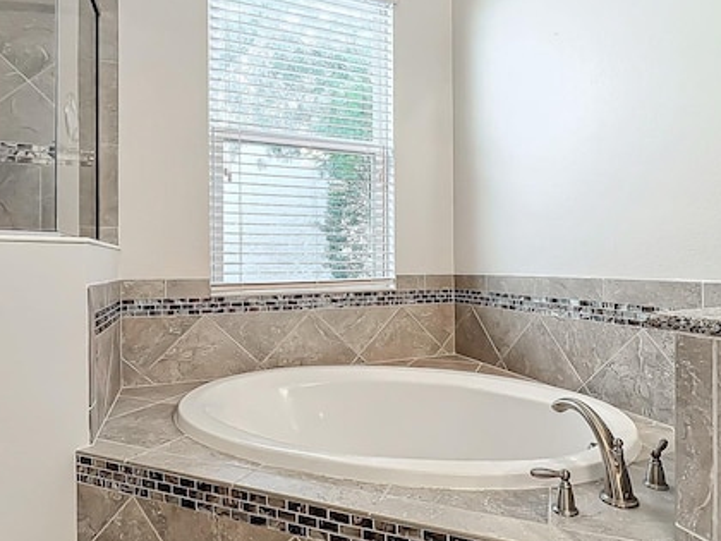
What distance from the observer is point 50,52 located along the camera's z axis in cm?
201

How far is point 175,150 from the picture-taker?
8.05ft

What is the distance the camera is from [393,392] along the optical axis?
228cm

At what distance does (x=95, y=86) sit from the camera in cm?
229

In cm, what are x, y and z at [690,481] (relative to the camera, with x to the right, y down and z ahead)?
(57, 36, 98)

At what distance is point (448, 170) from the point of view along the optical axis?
2.96 m

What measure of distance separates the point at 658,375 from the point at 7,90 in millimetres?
2271

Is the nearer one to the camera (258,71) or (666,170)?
(666,170)

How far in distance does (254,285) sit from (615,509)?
1766 millimetres

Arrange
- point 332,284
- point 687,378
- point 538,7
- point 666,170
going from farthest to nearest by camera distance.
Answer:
1. point 332,284
2. point 538,7
3. point 666,170
4. point 687,378

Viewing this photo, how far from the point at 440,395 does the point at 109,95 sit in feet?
5.71

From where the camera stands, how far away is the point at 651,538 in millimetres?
1040

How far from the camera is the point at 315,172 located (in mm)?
2721

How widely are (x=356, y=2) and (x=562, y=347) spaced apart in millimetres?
1847

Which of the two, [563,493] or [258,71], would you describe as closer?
[563,493]

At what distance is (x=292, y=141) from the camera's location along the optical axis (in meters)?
2.66

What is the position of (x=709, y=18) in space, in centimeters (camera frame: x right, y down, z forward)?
(97, -70, 157)

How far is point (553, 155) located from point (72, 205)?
5.68 ft

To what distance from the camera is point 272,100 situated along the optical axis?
2.62 meters

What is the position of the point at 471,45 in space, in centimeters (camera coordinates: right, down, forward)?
(53, -108, 278)

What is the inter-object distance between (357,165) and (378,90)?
0.39 metres

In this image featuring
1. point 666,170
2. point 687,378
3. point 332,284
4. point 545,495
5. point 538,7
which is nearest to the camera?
point 687,378

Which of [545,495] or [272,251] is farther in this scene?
[272,251]
